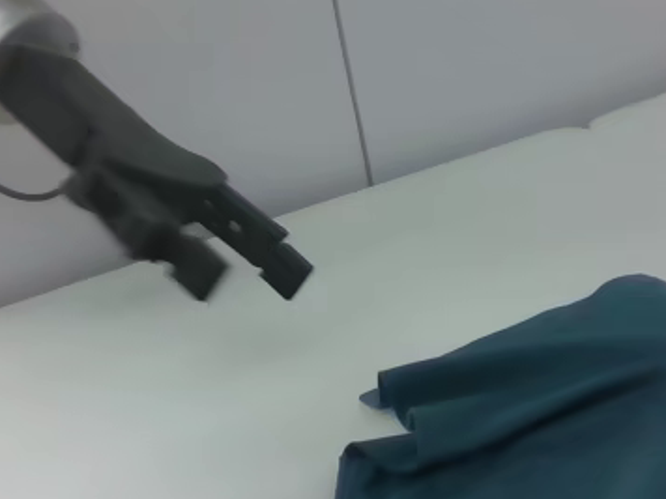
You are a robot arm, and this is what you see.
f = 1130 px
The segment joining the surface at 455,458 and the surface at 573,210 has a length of 28 cm.
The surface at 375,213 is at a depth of 85 cm.
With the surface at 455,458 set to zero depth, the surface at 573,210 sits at 23 cm.
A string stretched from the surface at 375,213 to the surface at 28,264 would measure 26 cm.
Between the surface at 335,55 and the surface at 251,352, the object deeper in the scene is the surface at 335,55.
